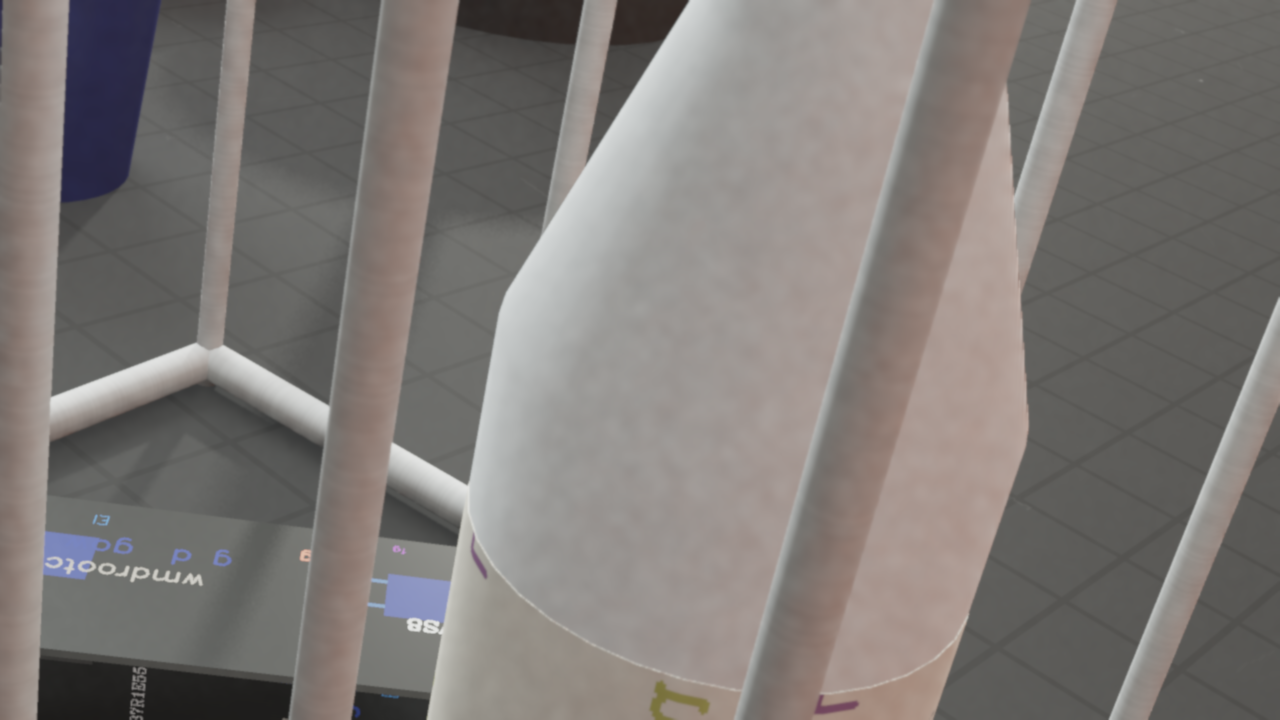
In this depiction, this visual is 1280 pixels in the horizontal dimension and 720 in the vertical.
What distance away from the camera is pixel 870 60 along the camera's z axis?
168 millimetres

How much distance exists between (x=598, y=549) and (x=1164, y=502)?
1.082 feet

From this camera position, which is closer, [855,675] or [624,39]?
[855,675]

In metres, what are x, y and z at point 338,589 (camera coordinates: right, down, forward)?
(-0.028, 0.021, 0.168)

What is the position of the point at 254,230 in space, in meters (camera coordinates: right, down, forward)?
(-0.111, -0.037, 0.516)

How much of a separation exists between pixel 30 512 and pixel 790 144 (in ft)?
0.30

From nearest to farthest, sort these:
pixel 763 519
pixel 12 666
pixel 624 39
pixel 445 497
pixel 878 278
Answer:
pixel 878 278, pixel 763 519, pixel 12 666, pixel 445 497, pixel 624 39

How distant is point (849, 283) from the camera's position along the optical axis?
172mm

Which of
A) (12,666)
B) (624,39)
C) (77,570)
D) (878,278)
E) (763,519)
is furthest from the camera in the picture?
(624,39)

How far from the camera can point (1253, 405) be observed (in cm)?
28.8

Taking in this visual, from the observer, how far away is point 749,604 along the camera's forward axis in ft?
0.59

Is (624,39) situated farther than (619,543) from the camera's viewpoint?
Yes

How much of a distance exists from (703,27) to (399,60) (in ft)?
0.14

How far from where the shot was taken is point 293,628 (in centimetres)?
30.2

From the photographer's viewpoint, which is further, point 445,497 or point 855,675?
point 445,497

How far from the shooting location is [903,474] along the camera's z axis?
177mm

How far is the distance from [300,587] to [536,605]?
131 mm

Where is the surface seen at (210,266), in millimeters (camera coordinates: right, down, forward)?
(-101, -22, 422)

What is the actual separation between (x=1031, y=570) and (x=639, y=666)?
26.9 cm

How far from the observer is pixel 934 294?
0.12m

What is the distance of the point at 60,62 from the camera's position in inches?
6.84

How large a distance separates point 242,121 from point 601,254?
246mm

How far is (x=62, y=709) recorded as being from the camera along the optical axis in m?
0.29
